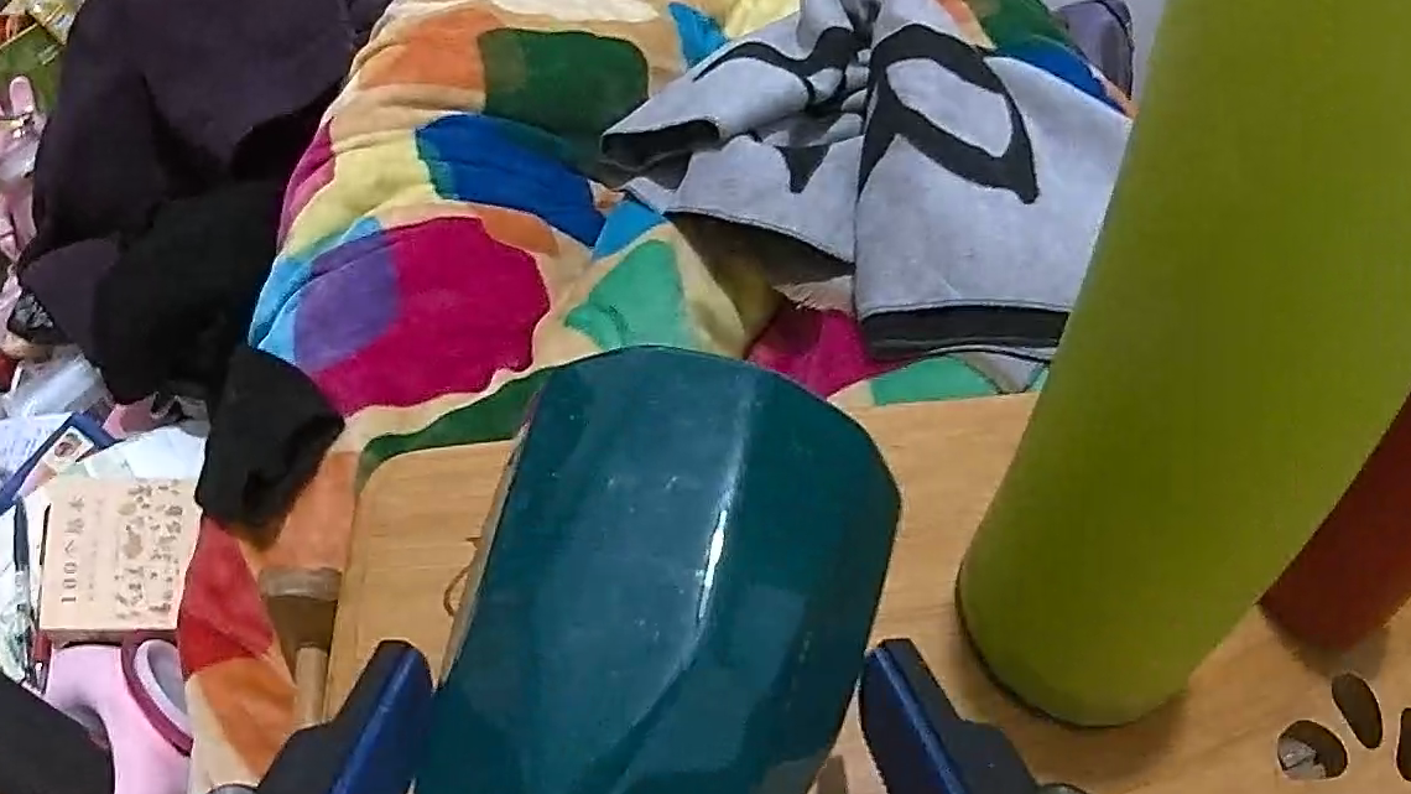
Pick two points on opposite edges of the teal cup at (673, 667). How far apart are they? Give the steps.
Actual size ~ 6.2 cm
Edges: (464, 599), (841, 722)
Size in pixels = sqrt((841 - 464)**2 + (722 - 599)**2) = 397 px
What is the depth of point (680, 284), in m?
0.397
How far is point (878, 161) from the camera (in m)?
0.370
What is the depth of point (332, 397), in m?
0.340
